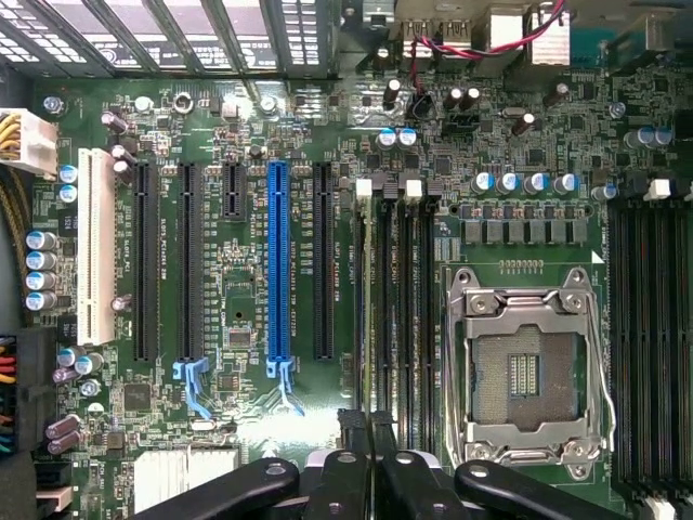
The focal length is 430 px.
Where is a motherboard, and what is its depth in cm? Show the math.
Pixel: (275, 254)
Endpoints: (34, 298), (608, 290)
Size in the image = sqrt((608 - 34)^2 + (298 - 290)^2) = 574 px
True size ≈ 27.1 cm
Depth = focal length * true size / size in the image = 430 * 27.1 / 574 = 20.3 cm
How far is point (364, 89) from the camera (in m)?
0.206
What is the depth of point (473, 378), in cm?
20.2
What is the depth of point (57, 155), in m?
0.198
